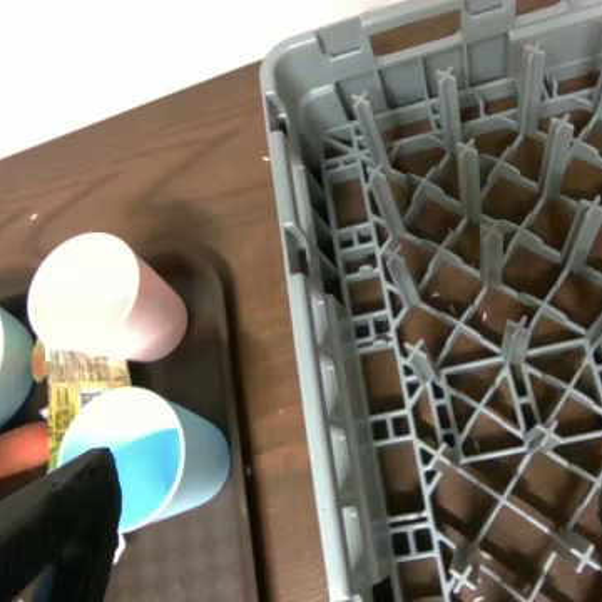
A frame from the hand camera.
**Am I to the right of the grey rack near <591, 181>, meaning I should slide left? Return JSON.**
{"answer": false}

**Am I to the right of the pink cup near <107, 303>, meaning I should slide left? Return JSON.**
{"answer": true}

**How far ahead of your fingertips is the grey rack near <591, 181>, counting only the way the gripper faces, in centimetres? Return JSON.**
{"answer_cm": 29.6}

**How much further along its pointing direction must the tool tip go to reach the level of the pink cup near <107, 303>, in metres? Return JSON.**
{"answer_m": 0.265}

